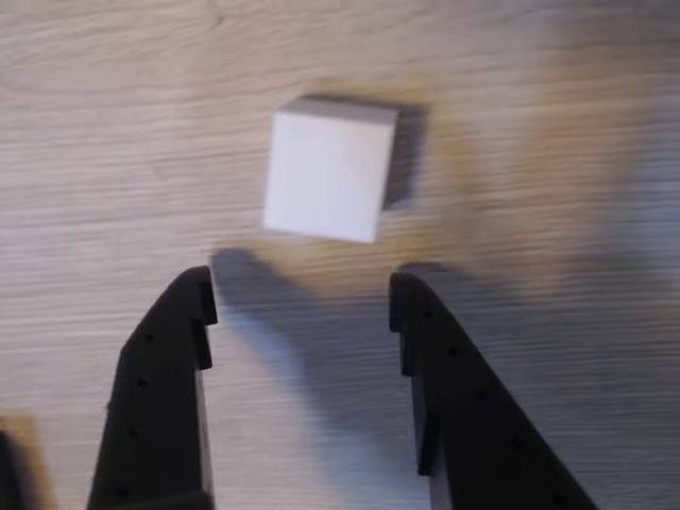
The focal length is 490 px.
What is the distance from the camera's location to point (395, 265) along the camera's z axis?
0.412 ft

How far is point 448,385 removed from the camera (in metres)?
0.084

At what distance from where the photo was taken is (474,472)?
0.065 metres

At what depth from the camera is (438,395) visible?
8.2 centimetres

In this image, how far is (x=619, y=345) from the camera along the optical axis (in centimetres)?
12.6

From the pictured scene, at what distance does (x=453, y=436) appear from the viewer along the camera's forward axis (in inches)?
2.86

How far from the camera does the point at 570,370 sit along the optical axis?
13.1 cm

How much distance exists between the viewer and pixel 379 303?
12.9cm
